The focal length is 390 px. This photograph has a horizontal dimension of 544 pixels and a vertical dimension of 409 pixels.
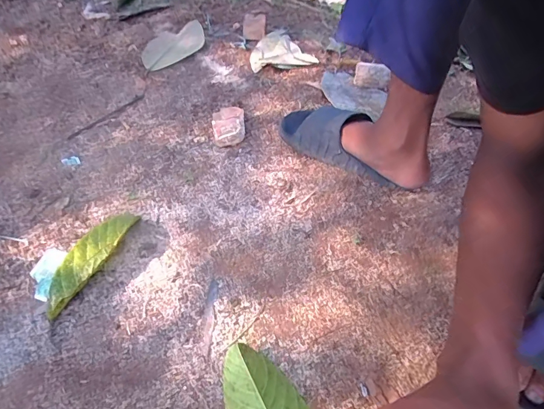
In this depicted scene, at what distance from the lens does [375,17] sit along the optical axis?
20.20 inches

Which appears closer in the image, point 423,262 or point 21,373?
point 21,373

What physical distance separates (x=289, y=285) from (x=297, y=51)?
688mm

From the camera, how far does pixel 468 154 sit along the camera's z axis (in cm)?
72.3

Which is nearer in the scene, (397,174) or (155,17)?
(397,174)

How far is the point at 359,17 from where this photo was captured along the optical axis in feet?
1.723

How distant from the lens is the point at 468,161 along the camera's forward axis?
71.0cm

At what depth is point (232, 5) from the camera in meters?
1.286

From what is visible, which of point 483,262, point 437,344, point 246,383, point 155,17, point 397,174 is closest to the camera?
point 483,262

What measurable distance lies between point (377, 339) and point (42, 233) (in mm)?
508

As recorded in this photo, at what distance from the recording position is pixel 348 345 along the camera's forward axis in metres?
0.482

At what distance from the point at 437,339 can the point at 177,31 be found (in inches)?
39.15

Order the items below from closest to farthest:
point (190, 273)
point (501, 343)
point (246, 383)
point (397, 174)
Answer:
point (501, 343)
point (246, 383)
point (190, 273)
point (397, 174)

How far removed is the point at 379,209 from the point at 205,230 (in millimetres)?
280

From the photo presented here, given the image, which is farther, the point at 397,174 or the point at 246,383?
the point at 397,174

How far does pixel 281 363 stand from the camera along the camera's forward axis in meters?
0.470

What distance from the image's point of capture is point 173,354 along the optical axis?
18.69 inches

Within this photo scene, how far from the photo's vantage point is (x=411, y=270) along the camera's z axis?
1.823 feet

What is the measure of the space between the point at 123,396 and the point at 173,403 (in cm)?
5.9

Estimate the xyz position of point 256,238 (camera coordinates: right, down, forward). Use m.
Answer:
(-0.023, 0.052, 0.592)

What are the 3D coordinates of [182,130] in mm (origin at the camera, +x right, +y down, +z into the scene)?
(-177, -146, 772)

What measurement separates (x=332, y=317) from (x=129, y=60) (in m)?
0.794

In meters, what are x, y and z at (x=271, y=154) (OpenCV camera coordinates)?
(-0.001, -0.093, 0.725)
